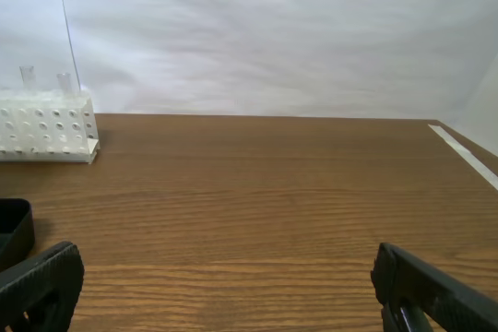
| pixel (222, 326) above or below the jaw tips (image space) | below |
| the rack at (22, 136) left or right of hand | left |
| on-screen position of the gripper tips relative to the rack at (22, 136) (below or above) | below |
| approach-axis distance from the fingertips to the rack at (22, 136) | 28.8 cm |
